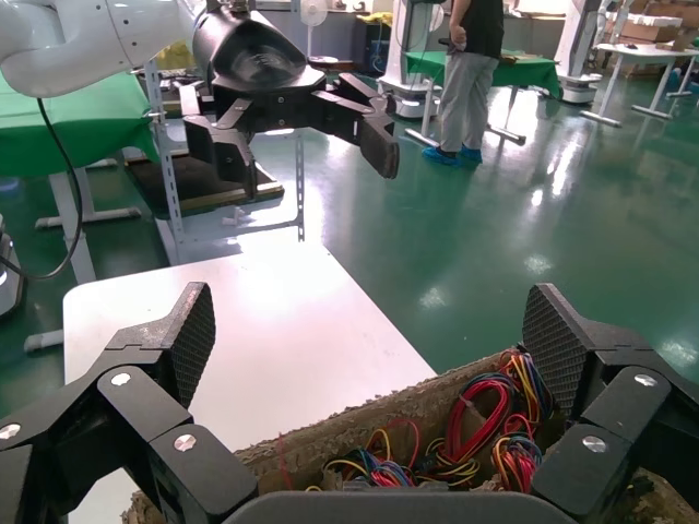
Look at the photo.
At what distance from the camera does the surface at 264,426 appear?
72 centimeters.
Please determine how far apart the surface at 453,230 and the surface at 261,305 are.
180 centimeters.
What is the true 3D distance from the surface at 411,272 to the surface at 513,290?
47 centimeters.
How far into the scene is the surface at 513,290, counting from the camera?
215 centimeters.
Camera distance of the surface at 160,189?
183 centimeters.
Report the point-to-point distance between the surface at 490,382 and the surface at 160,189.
169 centimeters.
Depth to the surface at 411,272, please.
226 centimeters.
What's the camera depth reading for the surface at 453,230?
259 centimeters.
